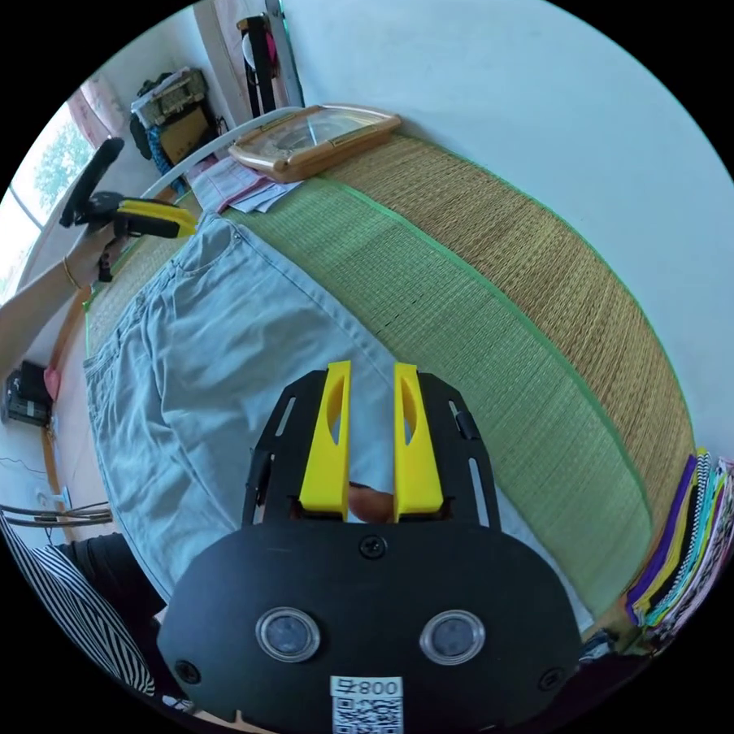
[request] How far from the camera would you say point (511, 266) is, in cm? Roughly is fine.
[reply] About 35 cm
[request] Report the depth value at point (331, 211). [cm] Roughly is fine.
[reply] About 42 cm
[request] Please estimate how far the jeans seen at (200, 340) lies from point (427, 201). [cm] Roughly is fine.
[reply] About 52 cm
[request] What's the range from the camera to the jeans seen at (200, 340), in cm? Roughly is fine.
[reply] About 33 cm
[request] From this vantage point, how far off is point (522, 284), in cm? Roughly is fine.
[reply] About 34 cm
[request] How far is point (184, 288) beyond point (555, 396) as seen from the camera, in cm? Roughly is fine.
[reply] About 8 cm
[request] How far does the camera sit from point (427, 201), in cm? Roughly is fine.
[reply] About 41 cm
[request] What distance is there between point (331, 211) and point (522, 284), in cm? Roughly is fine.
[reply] About 41 cm
